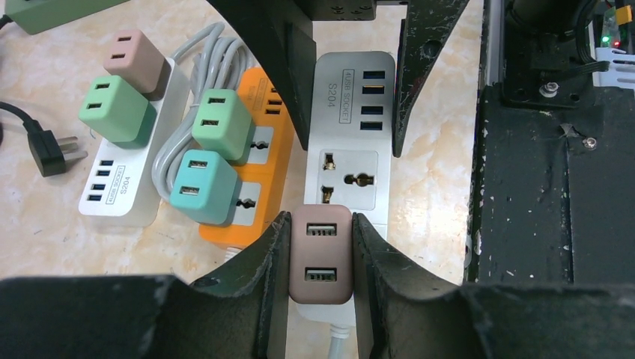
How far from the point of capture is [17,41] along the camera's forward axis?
392 mm

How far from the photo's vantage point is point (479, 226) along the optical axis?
242 mm

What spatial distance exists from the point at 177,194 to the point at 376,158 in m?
0.121

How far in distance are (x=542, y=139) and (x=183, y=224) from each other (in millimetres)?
305

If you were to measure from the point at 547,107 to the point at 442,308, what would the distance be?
294 millimetres

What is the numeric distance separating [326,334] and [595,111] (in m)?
0.273

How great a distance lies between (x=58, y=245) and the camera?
279mm

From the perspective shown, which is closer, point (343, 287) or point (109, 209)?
point (343, 287)

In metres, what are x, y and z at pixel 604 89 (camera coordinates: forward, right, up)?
(0.267, 0.235, 0.075)

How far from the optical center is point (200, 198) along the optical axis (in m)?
0.195

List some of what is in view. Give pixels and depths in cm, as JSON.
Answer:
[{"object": "dusty-pink two-port plug", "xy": [321, 254], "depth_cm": 12.8}, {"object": "orange strip", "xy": [259, 149], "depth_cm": 25.6}, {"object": "black base rail", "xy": [553, 188], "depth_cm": 24.4}, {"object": "white socket strip", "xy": [352, 135], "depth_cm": 18.5}]

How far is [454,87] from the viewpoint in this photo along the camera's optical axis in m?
0.293

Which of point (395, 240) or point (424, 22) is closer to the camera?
point (424, 22)

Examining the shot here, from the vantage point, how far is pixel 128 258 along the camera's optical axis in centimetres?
26.7

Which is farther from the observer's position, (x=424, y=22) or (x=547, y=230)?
(x=547, y=230)

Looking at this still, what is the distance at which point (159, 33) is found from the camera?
0.367m

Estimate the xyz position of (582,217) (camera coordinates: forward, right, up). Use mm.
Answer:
(231, 188, -27)

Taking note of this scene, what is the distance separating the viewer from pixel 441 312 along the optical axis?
4.0 centimetres
